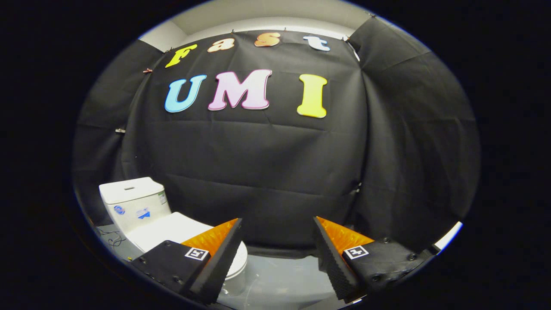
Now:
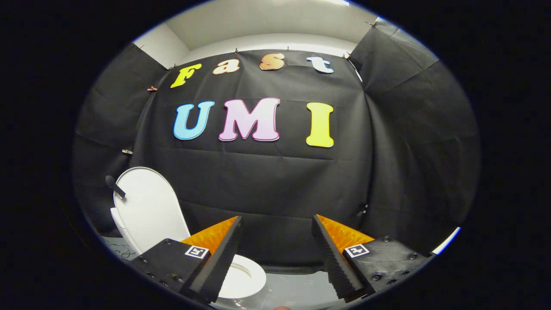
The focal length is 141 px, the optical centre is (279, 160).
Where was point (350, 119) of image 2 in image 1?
[344, 93]
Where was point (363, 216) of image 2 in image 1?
[356, 196]
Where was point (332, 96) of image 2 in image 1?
[327, 71]
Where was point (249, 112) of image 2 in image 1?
[240, 82]
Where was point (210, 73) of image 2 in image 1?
[204, 52]
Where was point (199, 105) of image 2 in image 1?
[192, 79]
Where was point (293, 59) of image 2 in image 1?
[289, 38]
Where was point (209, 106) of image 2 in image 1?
[201, 80]
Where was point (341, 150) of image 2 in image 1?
[334, 121]
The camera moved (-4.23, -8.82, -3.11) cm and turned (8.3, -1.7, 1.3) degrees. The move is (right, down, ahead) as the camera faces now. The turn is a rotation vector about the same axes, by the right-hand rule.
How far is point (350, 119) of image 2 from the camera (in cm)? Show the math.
In image 1: (344, 93)
Lens distortion: too large to triangulate
Depth by eye ≈ 90.1 cm
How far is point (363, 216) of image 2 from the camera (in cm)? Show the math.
In image 1: (356, 196)
Lens distortion: too large to triangulate
Depth by eye ≈ 82.3 cm
